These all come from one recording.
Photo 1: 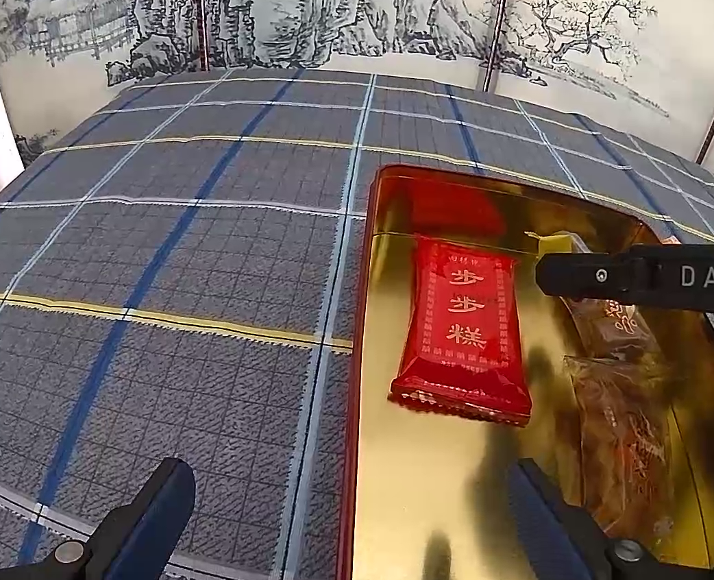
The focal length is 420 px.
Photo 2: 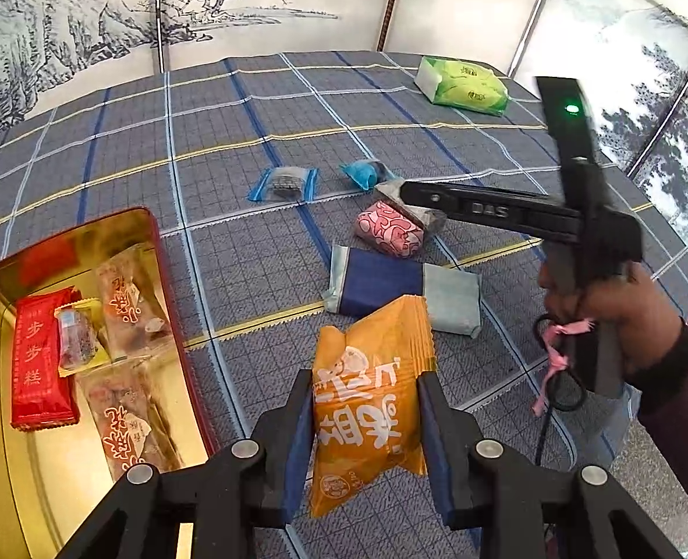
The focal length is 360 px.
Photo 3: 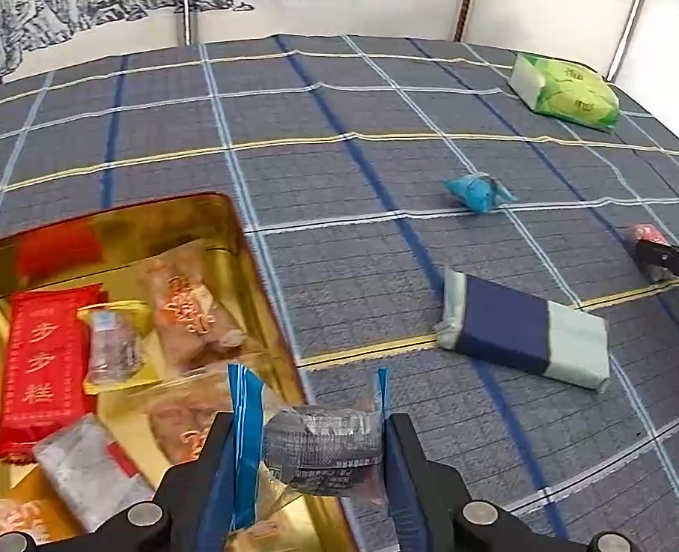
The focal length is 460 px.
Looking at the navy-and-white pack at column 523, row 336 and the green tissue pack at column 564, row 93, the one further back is the green tissue pack.
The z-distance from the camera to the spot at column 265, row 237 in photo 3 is thirty-one centimetres.
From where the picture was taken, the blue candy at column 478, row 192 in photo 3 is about thirty-four centimetres away.
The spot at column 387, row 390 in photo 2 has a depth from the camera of ten centimetres.
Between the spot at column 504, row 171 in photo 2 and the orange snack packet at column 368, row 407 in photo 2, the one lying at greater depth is the spot at column 504, row 171 in photo 2.
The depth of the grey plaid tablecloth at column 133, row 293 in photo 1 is twenty-one centimetres.
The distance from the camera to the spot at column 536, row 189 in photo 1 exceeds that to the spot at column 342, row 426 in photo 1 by six centimetres.
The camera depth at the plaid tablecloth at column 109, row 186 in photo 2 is thirty-one centimetres.
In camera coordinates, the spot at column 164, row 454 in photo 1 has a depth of fifteen centimetres.
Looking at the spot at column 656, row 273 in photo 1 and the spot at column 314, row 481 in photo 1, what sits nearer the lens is the spot at column 656, row 273 in photo 1.
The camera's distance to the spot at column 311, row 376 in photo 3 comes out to twenty-four centimetres.
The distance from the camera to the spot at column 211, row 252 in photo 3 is twenty-seven centimetres.
